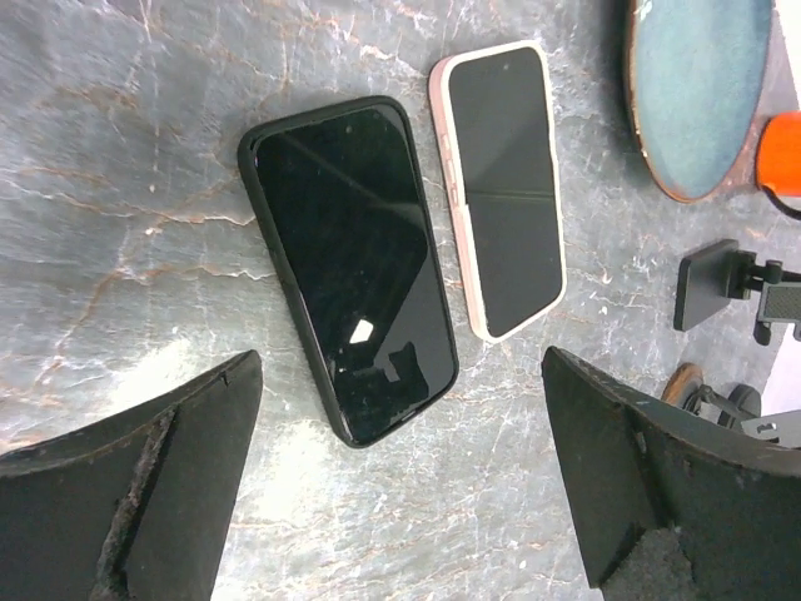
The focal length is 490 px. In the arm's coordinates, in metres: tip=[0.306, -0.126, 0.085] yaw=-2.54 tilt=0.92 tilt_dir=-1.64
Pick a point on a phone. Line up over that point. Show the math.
Phone: pixel (491, 94)
Spot straight below the gripper: (299, 321)
Gap right in the image ≈ 0.104 m
Gap up in the image ≈ 0.098 m
Image right, in the arm's axes = (cos(yaw), sin(yaw)) = (cos(-2.54), sin(-2.54)) = (-0.824, -0.566)
Image up, in the arm's axes = (-sin(yaw), cos(yaw)) = (0.566, -0.824)
Move = gap right × image right + gap up × image up = 0.104 × (-0.824, -0.566) + 0.098 × (0.566, -0.824) = (-0.030, -0.140) m
Target = tip + move = (0.306, -0.126) + (-0.030, -0.140) = (0.276, -0.266) m
Length of the move = √((-0.030)² + (-0.140)²) = 0.143 m
Lined up before moving (within 0.02 m)? 0.143 ≥ 0.02, so no
